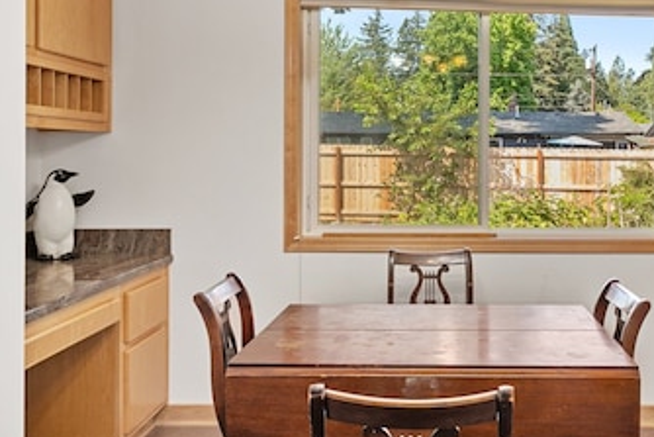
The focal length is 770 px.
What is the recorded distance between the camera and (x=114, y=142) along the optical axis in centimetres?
379

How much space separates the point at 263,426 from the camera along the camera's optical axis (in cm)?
206

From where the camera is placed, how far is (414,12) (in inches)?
143

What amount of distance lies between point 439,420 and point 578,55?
262cm

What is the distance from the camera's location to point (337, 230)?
3785 mm

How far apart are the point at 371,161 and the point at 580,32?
3.93 feet

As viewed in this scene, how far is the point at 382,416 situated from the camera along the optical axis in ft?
4.75

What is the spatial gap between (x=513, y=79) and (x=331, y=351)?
1944 mm

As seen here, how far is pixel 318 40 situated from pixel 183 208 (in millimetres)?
1030

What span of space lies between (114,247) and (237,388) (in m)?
1.94

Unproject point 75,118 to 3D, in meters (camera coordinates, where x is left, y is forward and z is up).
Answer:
(1.05, 3.42, 0.43)

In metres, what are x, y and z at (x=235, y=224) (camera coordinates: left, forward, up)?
(0.42, 3.74, -0.02)

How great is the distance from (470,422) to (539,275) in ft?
7.32

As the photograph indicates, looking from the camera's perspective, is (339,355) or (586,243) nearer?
(339,355)

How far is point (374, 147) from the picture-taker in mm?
3753

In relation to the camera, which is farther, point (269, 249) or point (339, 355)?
point (269, 249)

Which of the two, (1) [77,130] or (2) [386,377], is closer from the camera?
(2) [386,377]

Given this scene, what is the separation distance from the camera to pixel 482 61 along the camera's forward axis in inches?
142

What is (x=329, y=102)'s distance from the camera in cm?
377

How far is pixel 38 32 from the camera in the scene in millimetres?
3006

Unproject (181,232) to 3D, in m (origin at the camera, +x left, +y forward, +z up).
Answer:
(0.68, 3.78, -0.06)
